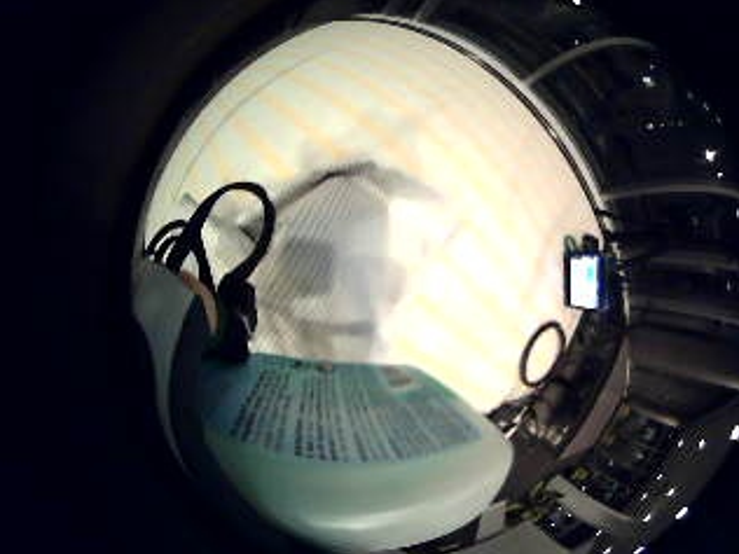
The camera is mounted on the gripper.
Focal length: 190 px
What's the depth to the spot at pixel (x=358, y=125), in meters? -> roughly 0.214 meters
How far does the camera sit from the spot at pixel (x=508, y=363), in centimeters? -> roughly 25.8 centimeters
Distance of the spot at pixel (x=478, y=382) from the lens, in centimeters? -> roughly 25.8 centimeters
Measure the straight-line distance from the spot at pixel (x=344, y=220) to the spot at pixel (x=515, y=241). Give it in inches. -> roughly 10.1 inches
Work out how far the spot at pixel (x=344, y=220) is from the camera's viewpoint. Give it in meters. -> roughly 0.225 meters
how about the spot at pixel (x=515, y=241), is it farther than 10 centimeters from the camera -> yes
